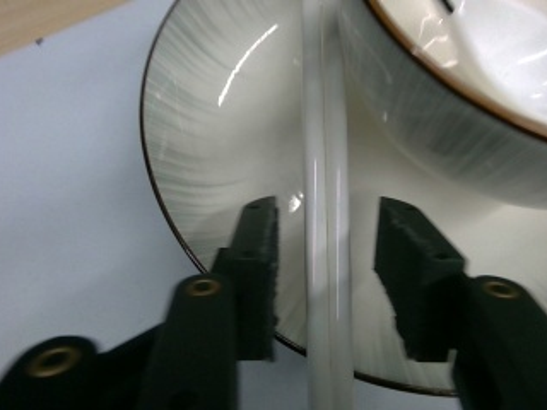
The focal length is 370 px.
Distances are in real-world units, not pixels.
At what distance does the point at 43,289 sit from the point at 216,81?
0.10m

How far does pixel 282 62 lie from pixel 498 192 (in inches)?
3.82

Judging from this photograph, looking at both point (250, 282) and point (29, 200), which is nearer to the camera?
point (250, 282)

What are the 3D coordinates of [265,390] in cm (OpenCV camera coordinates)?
(-0.2, 6.0, 12.0)

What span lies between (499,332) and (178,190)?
0.09 meters

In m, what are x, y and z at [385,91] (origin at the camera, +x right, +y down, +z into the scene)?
(0.025, -0.026, 0.082)

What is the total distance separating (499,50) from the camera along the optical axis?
0.12m

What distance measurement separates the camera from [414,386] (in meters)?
0.07

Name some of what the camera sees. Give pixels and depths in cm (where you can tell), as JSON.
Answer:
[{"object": "plate", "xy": [205, 128], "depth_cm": 13.4}, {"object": "bowl", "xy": [464, 120], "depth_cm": 6.8}, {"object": "thin white rod", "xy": [325, 171]}]

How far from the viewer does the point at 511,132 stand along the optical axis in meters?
0.06

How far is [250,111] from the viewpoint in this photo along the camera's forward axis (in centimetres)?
14.1

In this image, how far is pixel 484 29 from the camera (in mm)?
122

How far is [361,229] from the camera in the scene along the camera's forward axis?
0.13m

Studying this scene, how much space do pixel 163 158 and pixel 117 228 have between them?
4.1 cm

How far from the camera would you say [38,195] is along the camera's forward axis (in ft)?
0.48

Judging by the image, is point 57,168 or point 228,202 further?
point 57,168

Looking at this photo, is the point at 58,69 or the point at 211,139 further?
the point at 58,69

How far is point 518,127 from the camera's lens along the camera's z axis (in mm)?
61
